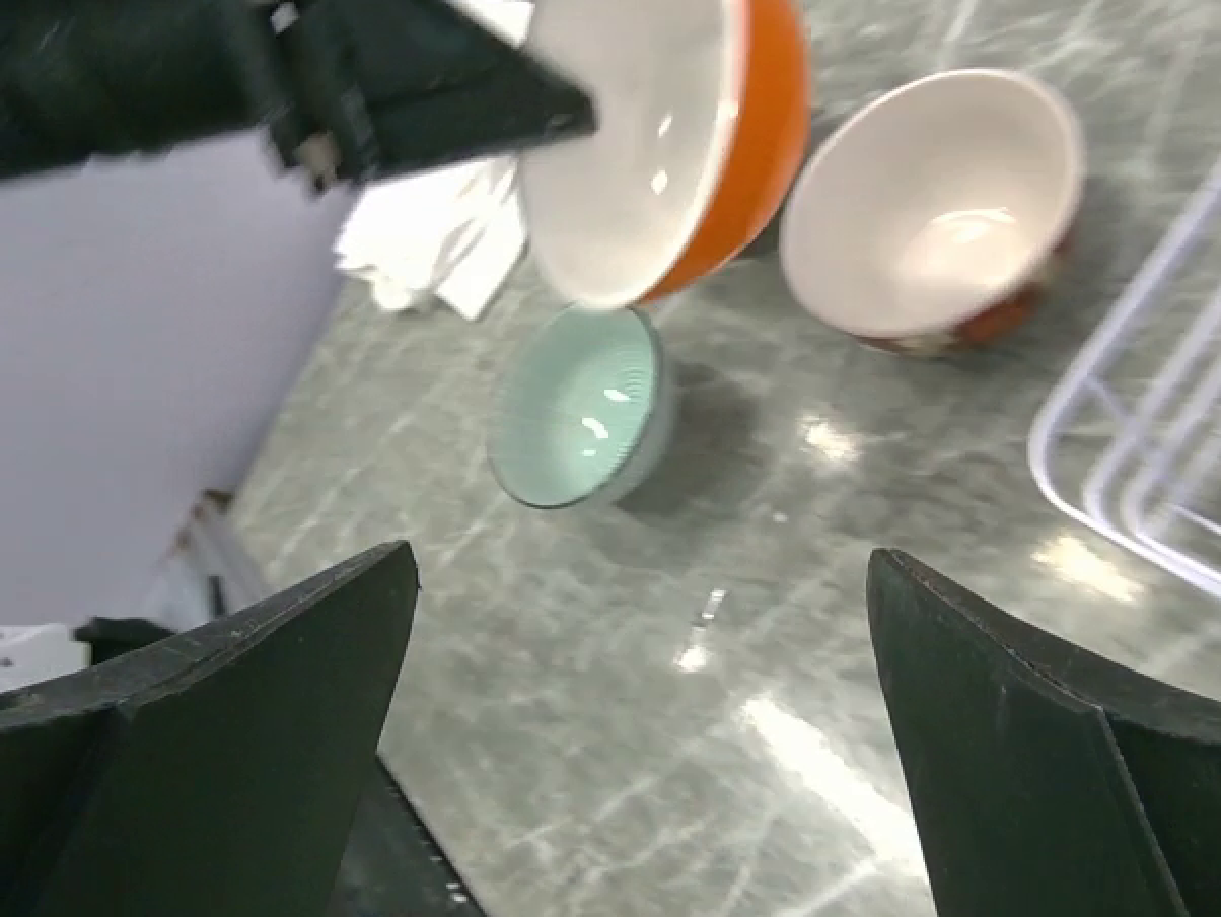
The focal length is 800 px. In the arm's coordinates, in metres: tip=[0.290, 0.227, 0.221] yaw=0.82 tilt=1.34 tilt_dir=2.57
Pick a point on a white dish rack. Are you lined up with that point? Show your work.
White dish rack: pixel (1165, 435)
Where the gripper would land, going straight down: (983, 687)
Gap right in the picture ≈ 0.078 m
Gap up in the picture ≈ 0.084 m
Picture right, in the arm's axes = (cos(yaw), sin(yaw)) = (cos(0.82), sin(0.82)) = (0.682, 0.731)
Picture up, in the arm's axes = (-sin(yaw), cos(yaw)) = (-0.731, 0.682)
Move = gap right × picture right + gap up × picture up = 0.078 × (0.682, 0.731) + 0.084 × (-0.731, 0.682) = (-0.008, 0.114) m
Target = tip + move = (0.290, 0.227) + (-0.008, 0.114) = (0.282, 0.341) m
Length of the move = √((-0.008)² + 0.114²) = 0.114 m
Lined up (within 0.02 m)? 0.114 ≥ 0.02, so no
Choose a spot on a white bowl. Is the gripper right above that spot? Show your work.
White bowl: pixel (929, 216)
Where the gripper would land, going straight down: (983, 687)
Gap right in the picture ≈ 0.012 m (measured in the arm's xy plane; from this camera angle, the point appears left of the landing spot)
Gap up in the picture ≈ 0.204 m
Picture right, in the arm's axes = (cos(yaw), sin(yaw)) = (cos(0.82), sin(0.82)) = (0.682, 0.731)
Picture up, in the arm's axes = (-sin(yaw), cos(yaw)) = (-0.731, 0.682)
Move = gap right × picture right + gap up × picture up = 0.012 × (0.682, 0.731) + 0.204 × (-0.731, 0.682) = (-0.141, 0.148) m
Target = tip + move = (0.290, 0.227) + (-0.141, 0.148) = (0.149, 0.375) m
Length of the move = √((-0.141)² + 0.148²) = 0.204 m
Lined up (within 0.02 m)? 0.204 ≥ 0.02, so no
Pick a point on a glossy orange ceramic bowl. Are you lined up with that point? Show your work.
Glossy orange ceramic bowl: pixel (692, 69)
Where the gripper would land, going straight down: (983, 687)
Gap right in the picture ≈ -0.010 m
Gap up in the picture ≈ 0.166 m
Picture right, in the arm's axes = (cos(yaw), sin(yaw)) = (cos(0.82), sin(0.82)) = (0.682, 0.731)
Picture up, in the arm's axes = (-sin(yaw), cos(yaw)) = (-0.731, 0.682)
Move = gap right × picture right + gap up × picture up = -0.010 × (0.682, 0.731) + 0.166 × (-0.731, 0.682) = (-0.128, 0.106) m
Target = tip + move = (0.290, 0.227) + (-0.128, 0.106) = (0.162, 0.333) m
Length of the move = √((-0.128)² + 0.106²) = 0.166 m
Lined up (within 0.02 m)? 0.166 ≥ 0.02, so no
